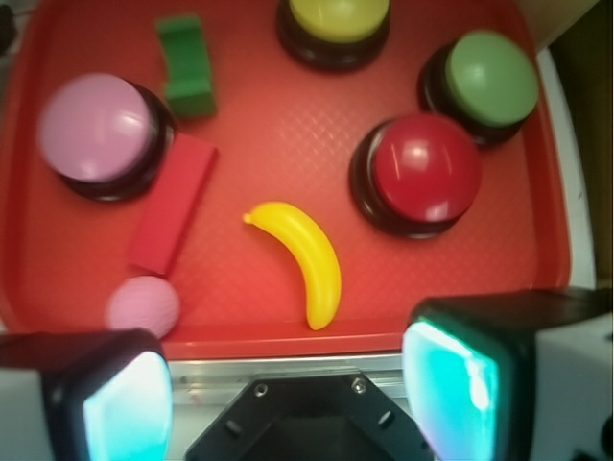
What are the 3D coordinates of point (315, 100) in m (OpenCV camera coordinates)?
(0.018, -0.102, 0.239)

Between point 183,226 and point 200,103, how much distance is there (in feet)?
0.289

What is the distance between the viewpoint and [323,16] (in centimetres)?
21.4

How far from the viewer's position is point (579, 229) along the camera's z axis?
0.242 metres

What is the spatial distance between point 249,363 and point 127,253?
11.6 centimetres

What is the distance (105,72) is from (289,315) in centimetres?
23.7

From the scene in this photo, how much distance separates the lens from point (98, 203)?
8.92 inches

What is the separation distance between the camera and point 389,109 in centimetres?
24.0

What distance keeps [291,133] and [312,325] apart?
5.45 inches

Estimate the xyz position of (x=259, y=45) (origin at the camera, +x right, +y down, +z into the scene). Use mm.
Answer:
(-25, -149, 243)

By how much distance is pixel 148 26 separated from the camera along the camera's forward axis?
243 millimetres

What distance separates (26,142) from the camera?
227mm

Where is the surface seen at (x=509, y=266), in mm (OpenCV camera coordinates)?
(163, 23, 228)

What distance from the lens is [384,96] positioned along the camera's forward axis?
0.241m

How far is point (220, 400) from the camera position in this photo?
0.204 m

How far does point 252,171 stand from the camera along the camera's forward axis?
0.757ft

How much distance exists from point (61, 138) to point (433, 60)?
26.6cm

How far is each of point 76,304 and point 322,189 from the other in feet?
0.643
